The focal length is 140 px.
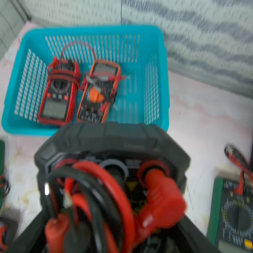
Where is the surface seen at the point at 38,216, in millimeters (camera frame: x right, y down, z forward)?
(-41, 39, 62)

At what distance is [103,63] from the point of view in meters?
0.379

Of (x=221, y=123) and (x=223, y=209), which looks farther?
(x=221, y=123)

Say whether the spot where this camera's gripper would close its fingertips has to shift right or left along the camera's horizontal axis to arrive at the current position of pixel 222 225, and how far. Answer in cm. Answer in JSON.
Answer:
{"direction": "right", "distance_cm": 20.6}

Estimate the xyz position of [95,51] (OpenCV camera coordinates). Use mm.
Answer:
(-88, -196, 386)

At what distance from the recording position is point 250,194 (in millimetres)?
342

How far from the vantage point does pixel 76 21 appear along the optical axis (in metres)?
0.444

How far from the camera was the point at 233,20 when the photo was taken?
31.3 centimetres

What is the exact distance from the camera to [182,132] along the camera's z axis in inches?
15.54

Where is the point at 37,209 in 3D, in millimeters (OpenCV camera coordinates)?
(-220, 191, 326)

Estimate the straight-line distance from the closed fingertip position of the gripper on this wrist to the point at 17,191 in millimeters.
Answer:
374

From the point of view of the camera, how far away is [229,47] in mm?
363

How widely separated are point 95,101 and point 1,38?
44.6 cm

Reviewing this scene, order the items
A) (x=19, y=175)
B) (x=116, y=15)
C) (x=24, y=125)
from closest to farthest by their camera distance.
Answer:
1. (x=24, y=125)
2. (x=19, y=175)
3. (x=116, y=15)

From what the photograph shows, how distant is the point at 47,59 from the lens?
38.9 cm

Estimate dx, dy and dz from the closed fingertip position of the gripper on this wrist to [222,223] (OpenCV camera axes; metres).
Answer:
(0.205, 0.137, 0.228)

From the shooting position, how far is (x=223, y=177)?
0.372m

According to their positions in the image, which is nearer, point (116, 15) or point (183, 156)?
point (183, 156)

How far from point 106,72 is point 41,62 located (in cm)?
19.3

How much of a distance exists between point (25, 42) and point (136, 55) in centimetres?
29.1

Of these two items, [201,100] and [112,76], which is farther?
[201,100]

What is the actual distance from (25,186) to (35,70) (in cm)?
28.8

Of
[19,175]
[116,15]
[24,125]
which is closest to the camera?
[24,125]

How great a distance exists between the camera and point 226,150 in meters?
0.385

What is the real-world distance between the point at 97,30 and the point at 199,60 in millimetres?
289

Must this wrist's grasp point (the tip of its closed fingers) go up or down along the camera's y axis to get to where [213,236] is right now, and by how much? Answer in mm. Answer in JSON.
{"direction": "down", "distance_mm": 163}

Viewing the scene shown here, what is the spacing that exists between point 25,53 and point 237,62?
53.2 centimetres
